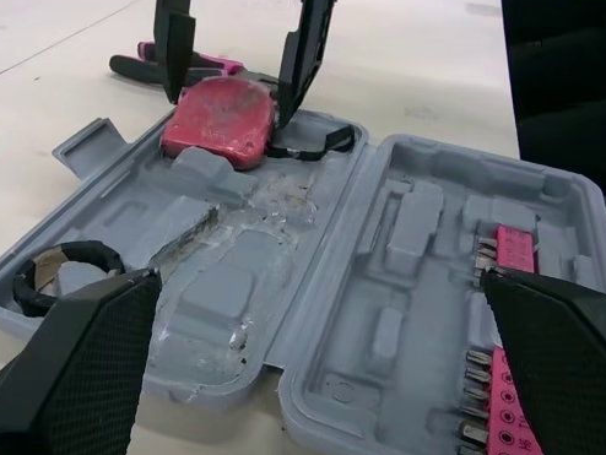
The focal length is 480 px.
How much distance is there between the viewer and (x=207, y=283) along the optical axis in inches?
8.16

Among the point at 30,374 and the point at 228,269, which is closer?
the point at 30,374

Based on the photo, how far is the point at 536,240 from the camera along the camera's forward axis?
0.239 metres

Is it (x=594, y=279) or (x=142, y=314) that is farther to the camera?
(x=594, y=279)

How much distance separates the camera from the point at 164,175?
0.864 ft

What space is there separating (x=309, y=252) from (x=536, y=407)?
0.148 m

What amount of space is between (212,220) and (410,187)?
0.109 m

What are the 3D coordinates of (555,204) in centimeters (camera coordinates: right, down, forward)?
(14.0, -1.3, 27.1)

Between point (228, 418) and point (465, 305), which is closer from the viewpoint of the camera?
point (228, 418)

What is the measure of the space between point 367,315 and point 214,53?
32.3cm

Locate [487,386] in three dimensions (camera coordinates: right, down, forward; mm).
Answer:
(66, 57, 172)

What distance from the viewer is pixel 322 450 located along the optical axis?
5.96 inches

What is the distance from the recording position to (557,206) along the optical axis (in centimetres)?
27.1

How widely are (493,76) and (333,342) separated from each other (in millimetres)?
352

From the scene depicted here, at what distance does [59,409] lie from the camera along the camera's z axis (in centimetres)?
5.8

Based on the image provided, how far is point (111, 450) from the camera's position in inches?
2.85

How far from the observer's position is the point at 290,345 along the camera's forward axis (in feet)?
0.582

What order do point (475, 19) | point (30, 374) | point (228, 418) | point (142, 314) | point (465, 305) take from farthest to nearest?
point (475, 19) > point (465, 305) > point (228, 418) > point (142, 314) > point (30, 374)

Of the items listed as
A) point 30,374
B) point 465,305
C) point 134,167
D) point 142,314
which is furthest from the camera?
point 134,167

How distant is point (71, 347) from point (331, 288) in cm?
14.3

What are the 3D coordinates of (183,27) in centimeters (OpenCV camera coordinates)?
(-7.2, -12.0, 29.1)

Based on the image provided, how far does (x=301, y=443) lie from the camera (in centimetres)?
15.3

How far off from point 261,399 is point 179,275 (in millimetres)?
68
